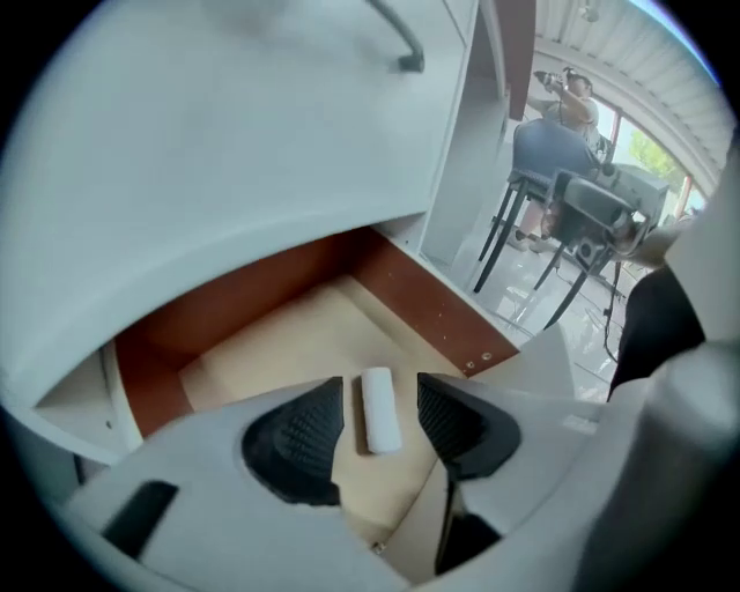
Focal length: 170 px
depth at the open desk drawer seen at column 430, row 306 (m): 0.216
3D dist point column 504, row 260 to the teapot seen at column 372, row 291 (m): Not in the image
